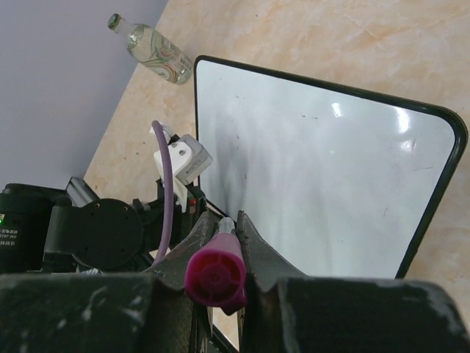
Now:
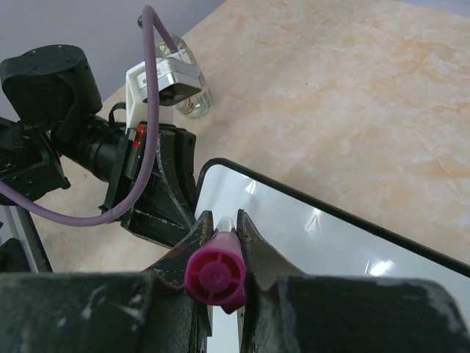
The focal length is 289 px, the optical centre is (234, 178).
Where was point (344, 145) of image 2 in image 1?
[293, 52]
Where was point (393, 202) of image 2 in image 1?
[336, 80]
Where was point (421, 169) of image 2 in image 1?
[354, 44]
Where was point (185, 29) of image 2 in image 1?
[159, 14]
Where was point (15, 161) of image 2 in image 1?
moved
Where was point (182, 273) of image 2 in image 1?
on the gripper
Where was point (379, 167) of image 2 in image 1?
[322, 57]
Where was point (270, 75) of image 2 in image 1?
[228, 22]
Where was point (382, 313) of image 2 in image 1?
on the gripper
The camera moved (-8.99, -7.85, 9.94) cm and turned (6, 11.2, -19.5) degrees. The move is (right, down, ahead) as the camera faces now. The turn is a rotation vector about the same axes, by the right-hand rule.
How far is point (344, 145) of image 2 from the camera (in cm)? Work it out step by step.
Same point in image 1: (293, 52)
Lens distortion: small
Without the rotation = (293, 52) rotated by (-6, -11.2, 19.5) degrees = (267, 105)
Disparity in x = 267 - 344 = -77 px
Pixels from centre = 267 - 234 = 33 px
Depth = (focal length · move right - pixels from centre · move ahead) / disparity = (289 · (-8.99) - 33 · 9.94) / (-77) = (-2598.11 - 328.02) / (-77) = -2926.13 / (-77) = 38.0 cm
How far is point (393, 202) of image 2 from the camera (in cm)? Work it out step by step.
Same point in image 1: (336, 80)
Lens distortion: small
Without the rotation = (336, 80) rotated by (-6, -11.2, 19.5) degrees = (295, 144)
Disparity in x = 295 - 393 = -98 px
Pixels from centre = 295 - 234 = 61 px
Depth = (focal length · move right - pixels from centre · move ahead) / disparity = (289 · (-8.99) - 61 · 9.94) / (-98) = (-2598.11 - 606.34) / (-98) = -3204.45 / (-98) = 32.7 cm
